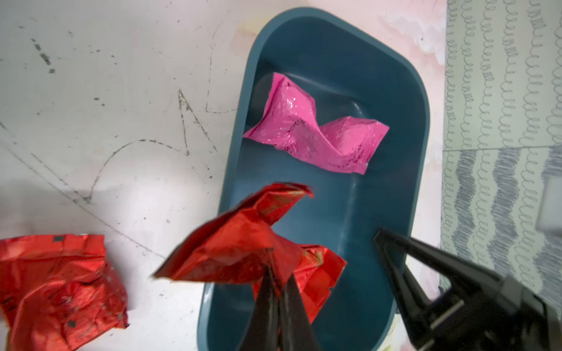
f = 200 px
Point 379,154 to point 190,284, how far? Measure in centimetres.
22.7 centimetres.

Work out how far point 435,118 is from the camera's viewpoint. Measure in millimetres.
349 millimetres.

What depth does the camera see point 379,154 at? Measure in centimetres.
22.4 centimetres.

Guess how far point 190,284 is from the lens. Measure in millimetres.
170 millimetres.

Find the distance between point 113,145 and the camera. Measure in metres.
0.141 metres.

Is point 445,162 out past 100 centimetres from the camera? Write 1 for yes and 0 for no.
0

